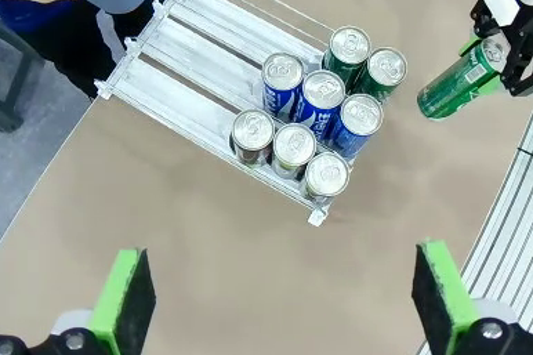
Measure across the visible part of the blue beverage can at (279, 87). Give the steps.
Real span ~ 4.4 cm
Opposite edges: (264, 87), (300, 87)
Span in pixels = 300 - 264 = 36 px
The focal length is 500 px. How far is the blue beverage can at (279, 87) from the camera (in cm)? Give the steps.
Distance = focal length * real span / span in pixels = 500 * 4.4 / 36 = 61.1 cm
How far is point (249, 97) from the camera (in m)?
0.716
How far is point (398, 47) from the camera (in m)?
0.745
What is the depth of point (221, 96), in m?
0.716
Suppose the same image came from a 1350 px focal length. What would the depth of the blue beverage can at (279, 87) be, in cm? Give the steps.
Distance = focal length * real span / span in pixels = 1350 * 4.4 / 36 = 165.0 cm
